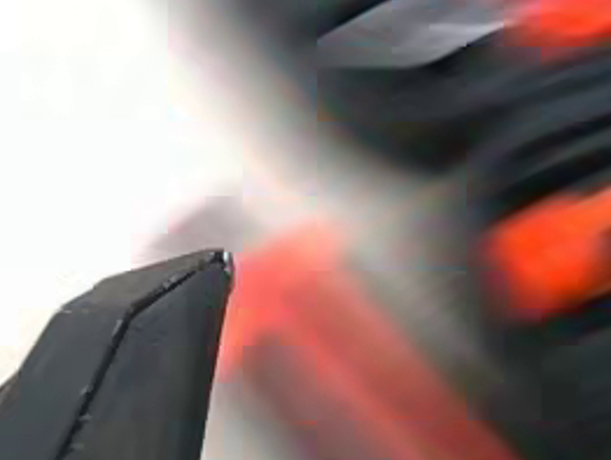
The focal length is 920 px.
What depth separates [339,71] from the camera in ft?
0.664

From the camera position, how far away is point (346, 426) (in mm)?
162

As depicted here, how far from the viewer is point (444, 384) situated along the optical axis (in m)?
0.167

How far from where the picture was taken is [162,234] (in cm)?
18.6

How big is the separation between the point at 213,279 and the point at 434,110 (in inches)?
3.93

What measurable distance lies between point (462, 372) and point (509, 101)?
0.056m

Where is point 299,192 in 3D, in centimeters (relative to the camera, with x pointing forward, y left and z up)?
(19.6, 0.1, 0.8)

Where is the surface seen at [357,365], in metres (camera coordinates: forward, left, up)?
(0.169, -0.010, -0.025)

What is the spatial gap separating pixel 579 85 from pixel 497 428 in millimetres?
73

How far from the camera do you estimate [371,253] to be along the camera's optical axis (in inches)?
7.34

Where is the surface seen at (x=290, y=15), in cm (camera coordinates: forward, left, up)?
(21.4, 0.3, 4.9)

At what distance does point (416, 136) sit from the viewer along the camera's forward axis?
0.192 meters

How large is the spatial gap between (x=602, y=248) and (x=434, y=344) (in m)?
0.036

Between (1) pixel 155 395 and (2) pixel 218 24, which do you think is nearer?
(1) pixel 155 395

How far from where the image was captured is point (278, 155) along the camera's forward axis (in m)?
0.202

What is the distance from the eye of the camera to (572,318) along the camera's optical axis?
0.523 feet

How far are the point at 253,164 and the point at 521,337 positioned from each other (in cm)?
7.0

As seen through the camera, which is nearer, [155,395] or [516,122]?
[155,395]

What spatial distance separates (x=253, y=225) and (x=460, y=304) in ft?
0.147

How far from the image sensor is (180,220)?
0.618 ft
